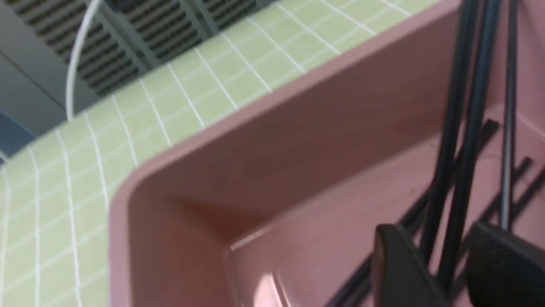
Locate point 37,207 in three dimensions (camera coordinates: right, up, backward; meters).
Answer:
(-0.258, -0.050, -0.412)

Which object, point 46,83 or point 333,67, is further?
point 46,83

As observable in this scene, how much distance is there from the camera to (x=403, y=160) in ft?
0.975

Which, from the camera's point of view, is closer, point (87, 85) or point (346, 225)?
point (346, 225)

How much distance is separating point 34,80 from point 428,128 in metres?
0.470

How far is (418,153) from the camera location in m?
0.295

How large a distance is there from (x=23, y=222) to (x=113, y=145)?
0.393ft

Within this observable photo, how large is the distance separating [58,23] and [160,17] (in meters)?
0.117

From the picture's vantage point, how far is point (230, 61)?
1.481ft

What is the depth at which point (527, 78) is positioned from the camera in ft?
0.919

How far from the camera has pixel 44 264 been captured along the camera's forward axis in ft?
1.167

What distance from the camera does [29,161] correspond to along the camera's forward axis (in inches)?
18.61

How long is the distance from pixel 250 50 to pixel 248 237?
23.8 centimetres

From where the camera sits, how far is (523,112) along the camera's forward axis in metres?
0.286

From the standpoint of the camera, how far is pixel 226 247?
309 millimetres

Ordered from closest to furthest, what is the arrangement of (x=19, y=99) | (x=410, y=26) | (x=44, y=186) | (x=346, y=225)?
1. (x=410, y=26)
2. (x=346, y=225)
3. (x=44, y=186)
4. (x=19, y=99)

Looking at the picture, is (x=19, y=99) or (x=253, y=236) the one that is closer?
(x=253, y=236)

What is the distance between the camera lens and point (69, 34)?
0.468 metres

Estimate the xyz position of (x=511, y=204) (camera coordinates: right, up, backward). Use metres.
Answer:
(0.148, -0.028, -0.249)

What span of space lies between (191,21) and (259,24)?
0.304 feet

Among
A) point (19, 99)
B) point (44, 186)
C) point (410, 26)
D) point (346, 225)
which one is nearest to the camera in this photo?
point (410, 26)

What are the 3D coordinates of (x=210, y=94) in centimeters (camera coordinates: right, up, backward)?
(-7.8, 7.3, -42.9)

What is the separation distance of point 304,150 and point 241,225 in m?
0.080
